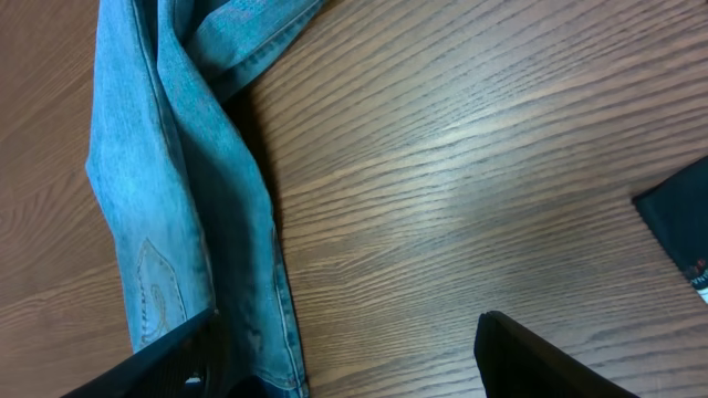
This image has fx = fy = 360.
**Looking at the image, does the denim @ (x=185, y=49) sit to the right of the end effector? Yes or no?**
No

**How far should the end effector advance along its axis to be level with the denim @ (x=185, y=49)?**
0.219 m

